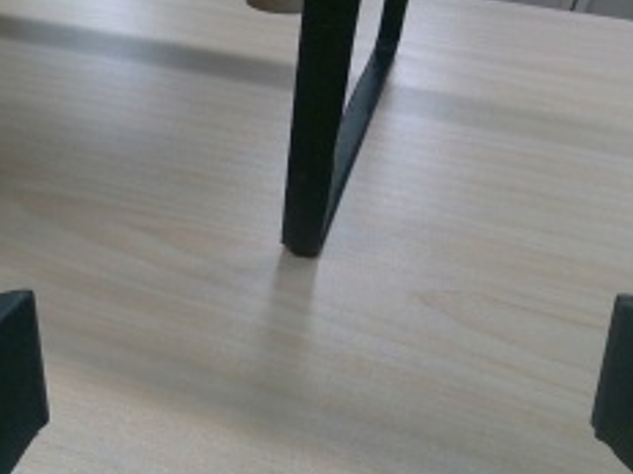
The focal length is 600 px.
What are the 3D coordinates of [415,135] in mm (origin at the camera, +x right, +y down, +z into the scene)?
(29, -30, 186)

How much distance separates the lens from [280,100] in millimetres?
196

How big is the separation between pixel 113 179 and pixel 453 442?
10.3 centimetres

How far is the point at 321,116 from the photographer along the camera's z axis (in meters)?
0.108

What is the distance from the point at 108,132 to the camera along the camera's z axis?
0.169 meters

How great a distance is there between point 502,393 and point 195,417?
0.182ft

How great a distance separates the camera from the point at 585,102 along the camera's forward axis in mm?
219

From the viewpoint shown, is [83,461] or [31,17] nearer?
[83,461]

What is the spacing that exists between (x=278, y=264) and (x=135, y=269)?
0.101ft

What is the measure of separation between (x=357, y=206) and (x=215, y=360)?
6.1cm

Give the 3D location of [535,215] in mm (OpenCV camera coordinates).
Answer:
(55, -5, 158)

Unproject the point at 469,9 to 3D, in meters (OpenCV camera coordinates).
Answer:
(0.072, -0.107, 0.295)

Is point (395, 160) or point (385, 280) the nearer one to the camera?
point (385, 280)

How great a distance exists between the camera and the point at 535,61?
0.246 metres

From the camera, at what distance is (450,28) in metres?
0.269

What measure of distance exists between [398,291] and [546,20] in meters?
0.214

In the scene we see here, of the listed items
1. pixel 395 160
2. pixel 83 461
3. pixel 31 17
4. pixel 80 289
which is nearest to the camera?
pixel 83 461

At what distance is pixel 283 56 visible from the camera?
22.7 cm

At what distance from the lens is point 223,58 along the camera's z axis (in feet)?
0.719

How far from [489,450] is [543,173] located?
0.099 metres

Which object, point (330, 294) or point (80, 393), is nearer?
point (80, 393)

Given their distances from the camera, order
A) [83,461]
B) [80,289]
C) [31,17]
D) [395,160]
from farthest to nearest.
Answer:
[31,17], [395,160], [80,289], [83,461]

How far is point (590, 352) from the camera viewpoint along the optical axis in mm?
121
